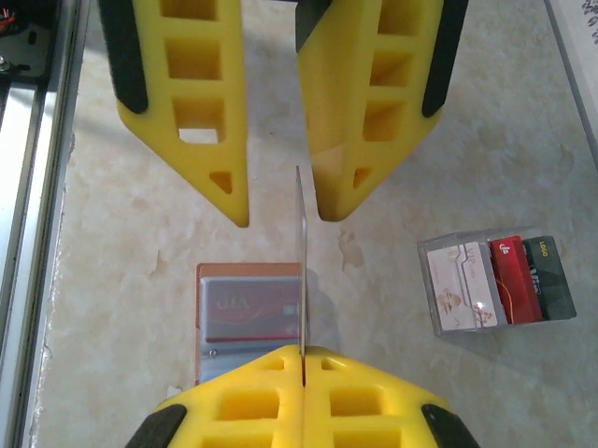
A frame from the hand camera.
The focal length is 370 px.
Distance between the dull red credit card @ [248, 313] and the spot at [375, 379] please
0.273 m
i need the depth for the dull red credit card @ [248, 313]
0.334 m
Tell me if the spot at [554, 359] is nearer to the camera than 0.2 m.
no
I'd like to know how much farther the spot at [29, 258] is than the spot at [370, 381] from where the camera is.
0.232 m
The spot at [325, 90] — depth?
0.102 m
Is the spot at [398, 346] or the spot at [375, 379] the nearer one?
the spot at [375, 379]
Could you check if the spot at [102, 141] is closer to the camera than 0.84 m?
yes
What's the spatial distance between the spot at [554, 359] and the spot at [398, 346]?
0.209 m
